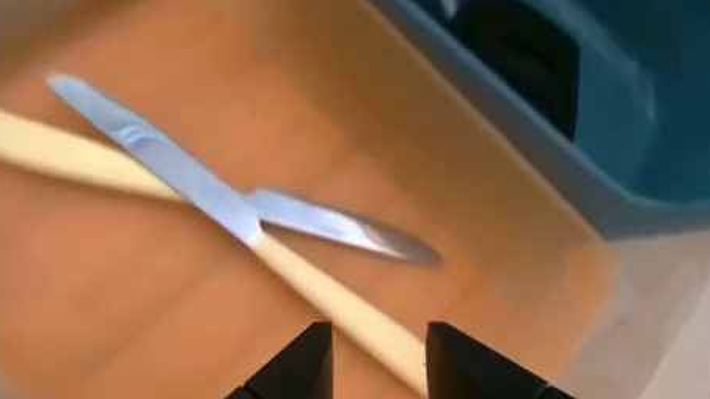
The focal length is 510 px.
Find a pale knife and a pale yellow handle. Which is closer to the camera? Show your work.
Pale knife: pixel (385, 340), depth: about 23.5 cm
Pale yellow handle: pixel (25, 143), depth: about 20.1 cm
Comparison: 20.1 < 23.5
Answer: pale yellow handle
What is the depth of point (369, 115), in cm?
25.1
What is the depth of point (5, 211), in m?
0.204
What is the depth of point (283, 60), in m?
0.257
